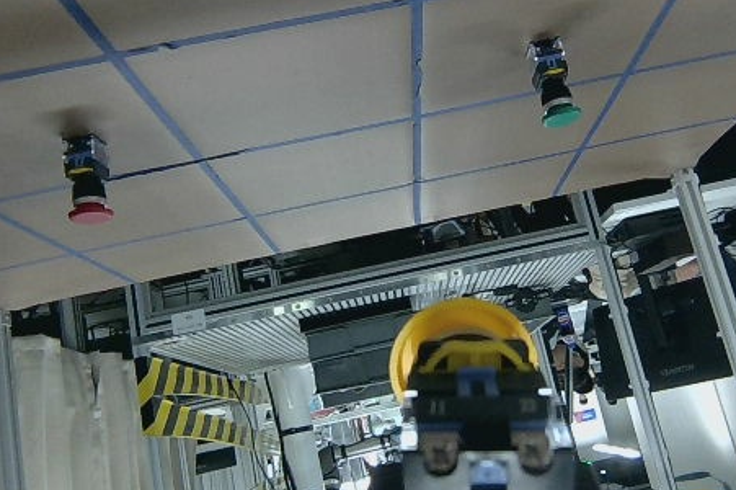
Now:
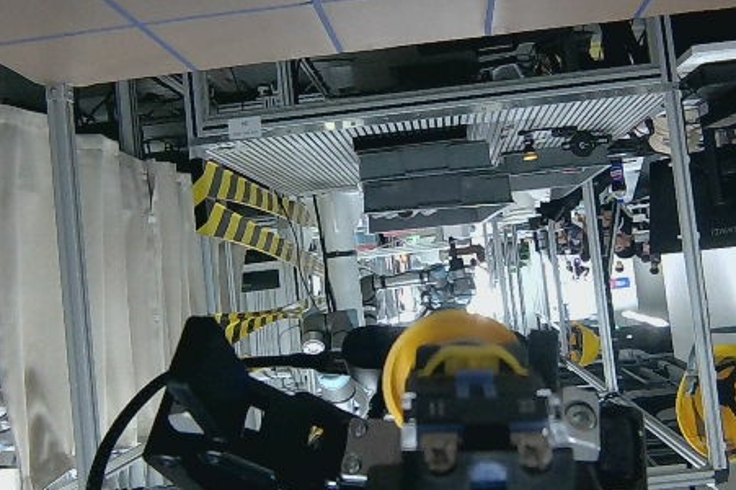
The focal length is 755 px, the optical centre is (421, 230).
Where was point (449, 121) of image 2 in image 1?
[392, 294]
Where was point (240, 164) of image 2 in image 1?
[187, 354]
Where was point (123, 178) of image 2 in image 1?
[66, 375]
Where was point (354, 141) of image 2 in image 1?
[301, 322]
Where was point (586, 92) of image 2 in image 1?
[521, 255]
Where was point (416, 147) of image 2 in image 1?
[363, 322]
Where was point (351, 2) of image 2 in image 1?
[283, 213]
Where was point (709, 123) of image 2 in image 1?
[641, 270]
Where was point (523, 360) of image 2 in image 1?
moved
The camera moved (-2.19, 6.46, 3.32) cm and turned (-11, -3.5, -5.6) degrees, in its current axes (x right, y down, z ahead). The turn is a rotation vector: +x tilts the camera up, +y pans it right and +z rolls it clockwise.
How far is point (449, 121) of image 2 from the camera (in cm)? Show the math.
In image 1: (392, 294)
Lens distortion: small
With the camera's turn undone = (392, 294) rotated by (11, 3.5, 5.6) degrees = (439, 148)
Parallax in y = 148 - 121 = 27 px
Pixels from centre = 148 - 230 = -82 px
Depth = (focal length * move down - pixels from centre * move ahead) / parallax = (755 * 6.46 - (-82) * 3.32) / 27 = (4877.3 - (-272.24)) / 27 = 5149.54 / 27 = 190.7 cm
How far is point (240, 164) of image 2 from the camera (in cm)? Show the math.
In image 1: (187, 354)
Lens distortion: small
With the camera's turn undone = (187, 354) rotated by (11, 3.5, 5.6) degrees = (235, 187)
Parallax in y = 187 - 164 = 23 px
Pixels from centre = 187 - 230 = -43 px
Depth = (focal length * move down - pixels from centre * move ahead) / parallax = (755 * 6.46 - (-43) * 3.32) / 23 = (4877.3 - (-142.76)) / 23 = 5020.06 / 23 = 218.3 cm
